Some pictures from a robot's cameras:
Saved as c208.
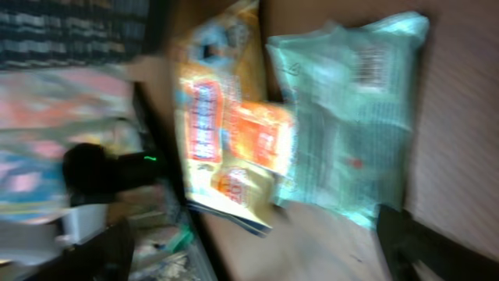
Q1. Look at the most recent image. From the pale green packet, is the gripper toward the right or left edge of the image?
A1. left

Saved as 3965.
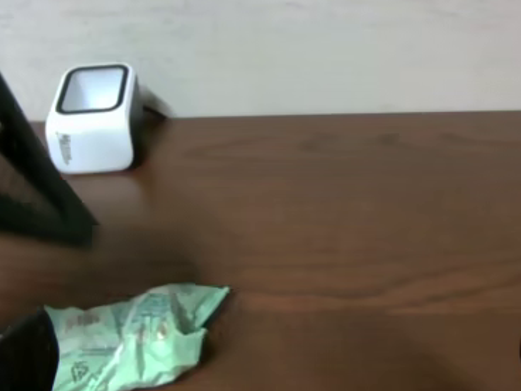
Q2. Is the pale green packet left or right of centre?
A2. left

